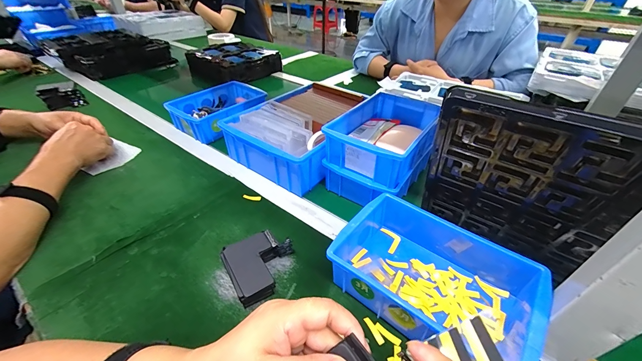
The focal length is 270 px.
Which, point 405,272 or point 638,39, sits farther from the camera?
point 638,39

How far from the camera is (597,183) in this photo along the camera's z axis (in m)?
0.22

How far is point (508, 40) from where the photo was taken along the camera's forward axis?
72.0cm

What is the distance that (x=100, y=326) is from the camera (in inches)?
11.76

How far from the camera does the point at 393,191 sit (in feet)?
1.28

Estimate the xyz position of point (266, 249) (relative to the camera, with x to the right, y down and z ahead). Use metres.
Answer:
(-0.068, 0.088, 0.344)

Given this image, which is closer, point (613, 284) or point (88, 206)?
point (613, 284)

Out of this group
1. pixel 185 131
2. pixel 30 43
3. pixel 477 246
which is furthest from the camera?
pixel 30 43

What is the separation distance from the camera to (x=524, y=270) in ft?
0.96

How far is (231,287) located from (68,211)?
1.005 feet

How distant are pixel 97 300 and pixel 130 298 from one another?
0.04m

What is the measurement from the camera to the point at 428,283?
33.0 cm

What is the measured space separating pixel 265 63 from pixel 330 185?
0.66m

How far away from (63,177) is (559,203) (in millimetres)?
672

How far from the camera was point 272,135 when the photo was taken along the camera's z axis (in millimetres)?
488

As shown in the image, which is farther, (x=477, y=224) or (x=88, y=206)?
(x=88, y=206)

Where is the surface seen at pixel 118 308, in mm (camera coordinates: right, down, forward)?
(-232, 147, 314)

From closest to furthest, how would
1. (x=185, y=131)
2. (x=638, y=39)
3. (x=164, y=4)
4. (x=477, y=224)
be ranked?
1. (x=477, y=224)
2. (x=638, y=39)
3. (x=185, y=131)
4. (x=164, y=4)

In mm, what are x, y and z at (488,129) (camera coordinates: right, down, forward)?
(152, -46, 249)

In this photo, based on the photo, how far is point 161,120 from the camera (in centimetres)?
68.8

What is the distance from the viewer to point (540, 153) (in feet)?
0.77

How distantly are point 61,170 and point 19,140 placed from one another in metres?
0.28

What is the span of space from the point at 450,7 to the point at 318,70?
1.630 ft
